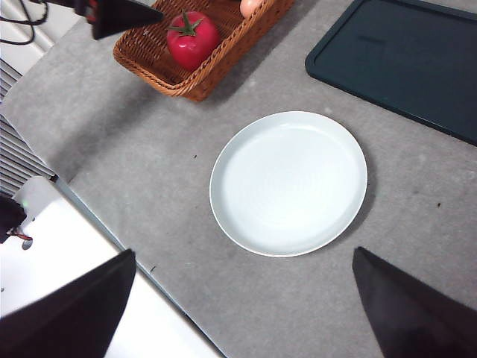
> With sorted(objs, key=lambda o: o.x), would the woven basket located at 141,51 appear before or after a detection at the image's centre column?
Before
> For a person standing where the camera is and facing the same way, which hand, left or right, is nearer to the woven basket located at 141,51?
Left
